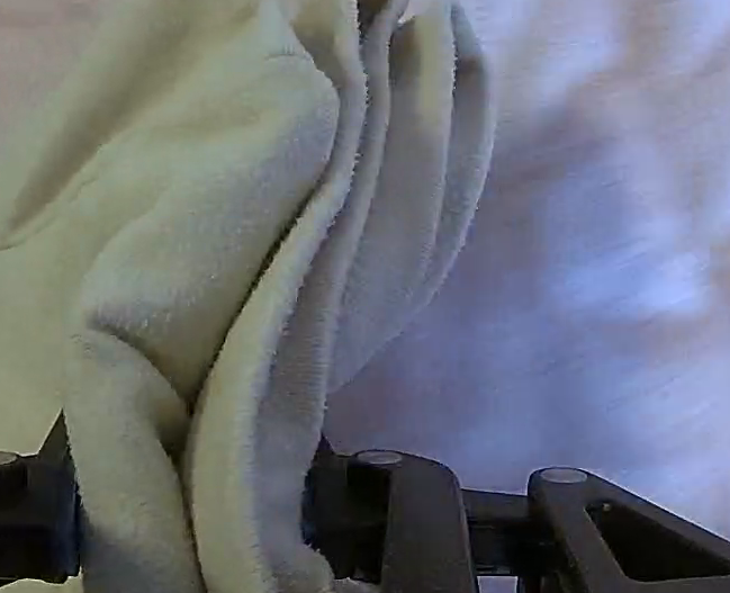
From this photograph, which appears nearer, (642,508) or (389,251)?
(642,508)

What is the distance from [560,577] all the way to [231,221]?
0.192ft

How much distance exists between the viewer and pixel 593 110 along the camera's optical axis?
0.625 feet

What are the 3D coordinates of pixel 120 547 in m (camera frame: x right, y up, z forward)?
(-0.029, -0.031, 0.095)

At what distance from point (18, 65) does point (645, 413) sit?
1.297ft

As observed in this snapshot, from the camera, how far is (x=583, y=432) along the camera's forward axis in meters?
0.192

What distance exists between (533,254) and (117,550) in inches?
5.36

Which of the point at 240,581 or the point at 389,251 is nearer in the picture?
the point at 240,581

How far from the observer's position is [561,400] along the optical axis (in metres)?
0.197

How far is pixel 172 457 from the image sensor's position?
0.105 meters

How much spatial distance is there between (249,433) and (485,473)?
124mm

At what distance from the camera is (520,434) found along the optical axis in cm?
20.5

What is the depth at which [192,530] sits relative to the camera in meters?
0.100

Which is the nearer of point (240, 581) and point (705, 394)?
point (240, 581)

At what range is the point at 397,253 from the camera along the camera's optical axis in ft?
0.416

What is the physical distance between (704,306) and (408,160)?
3.38 inches

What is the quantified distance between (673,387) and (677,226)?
3.4 centimetres

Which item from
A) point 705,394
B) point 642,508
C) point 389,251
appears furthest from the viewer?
point 705,394

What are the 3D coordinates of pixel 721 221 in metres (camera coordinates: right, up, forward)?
(0.078, 0.014, 0.168)

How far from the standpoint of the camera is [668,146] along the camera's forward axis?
17.7 centimetres

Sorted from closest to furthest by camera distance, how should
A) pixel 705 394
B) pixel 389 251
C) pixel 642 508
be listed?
1. pixel 642 508
2. pixel 389 251
3. pixel 705 394

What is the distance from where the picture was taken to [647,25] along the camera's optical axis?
180 mm

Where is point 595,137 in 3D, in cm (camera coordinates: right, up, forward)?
(5.6, 3.6, 19.0)
